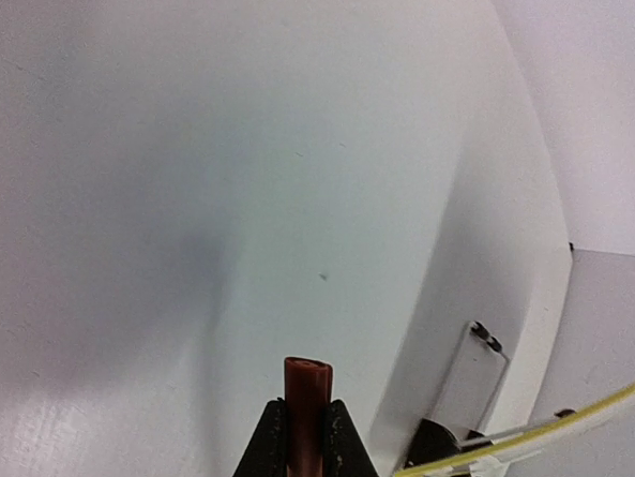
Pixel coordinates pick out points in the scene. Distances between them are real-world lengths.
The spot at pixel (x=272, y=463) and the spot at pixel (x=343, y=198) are 6 inches apart.
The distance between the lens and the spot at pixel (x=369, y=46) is 8 inches.
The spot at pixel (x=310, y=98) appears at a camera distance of 7 inches.
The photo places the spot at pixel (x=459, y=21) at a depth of 12 inches.
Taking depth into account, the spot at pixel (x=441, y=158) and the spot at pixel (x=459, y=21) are 6 inches apart.
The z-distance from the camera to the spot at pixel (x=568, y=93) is 17 inches.
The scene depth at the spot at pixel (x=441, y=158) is 11 inches.
